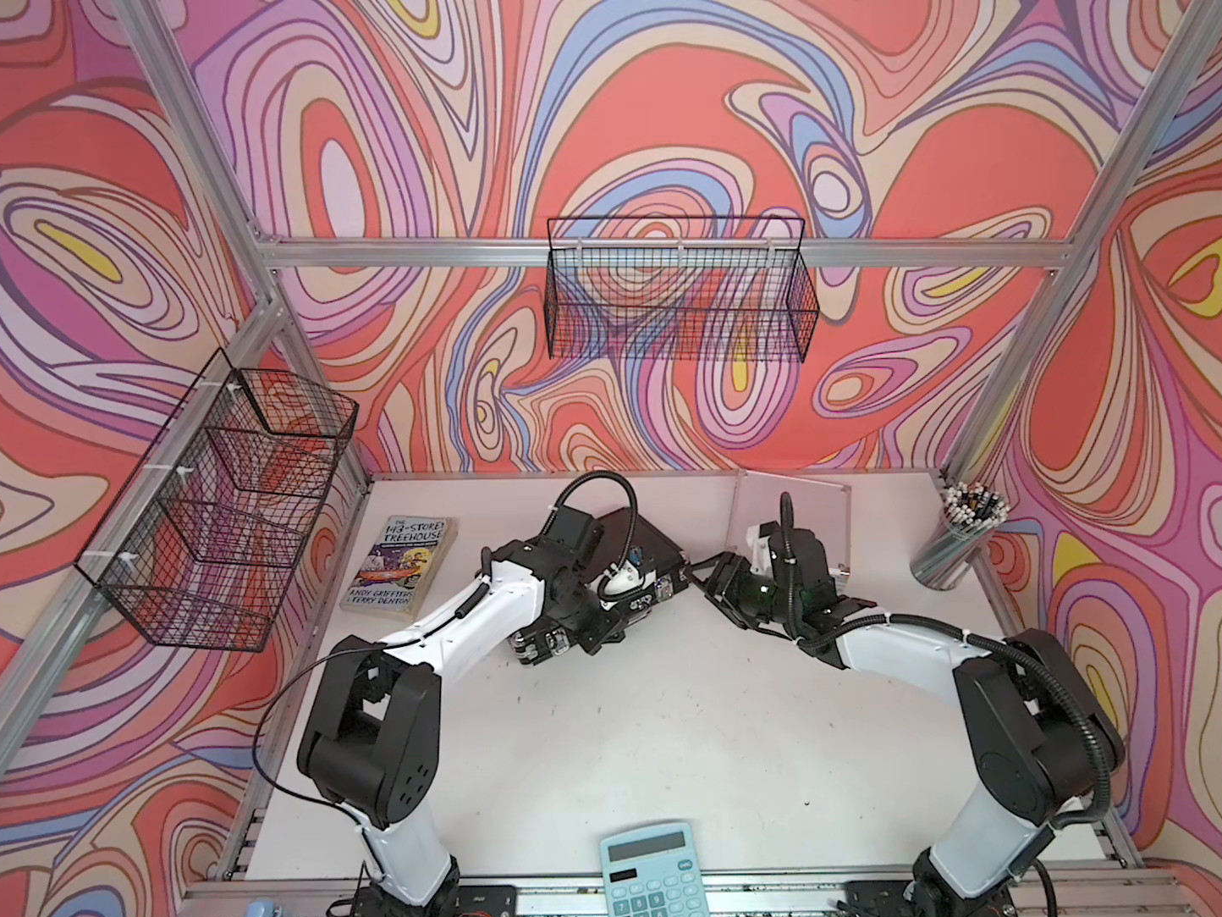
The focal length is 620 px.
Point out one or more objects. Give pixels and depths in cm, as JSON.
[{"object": "silver pencil cup", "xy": [971, 513], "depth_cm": 92.6}, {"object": "teal calculator", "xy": [655, 899], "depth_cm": 74.2}, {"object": "treehouse paperback book", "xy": [404, 562], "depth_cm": 105.4}]
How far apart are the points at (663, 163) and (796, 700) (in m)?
0.785
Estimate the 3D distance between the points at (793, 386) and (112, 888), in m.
1.159
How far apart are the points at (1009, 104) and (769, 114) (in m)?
0.301
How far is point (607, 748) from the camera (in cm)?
88.9
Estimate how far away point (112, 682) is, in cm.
67.0
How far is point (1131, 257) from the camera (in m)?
0.826
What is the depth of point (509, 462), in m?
1.238
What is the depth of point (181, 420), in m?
0.757
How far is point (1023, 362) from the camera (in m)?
1.043
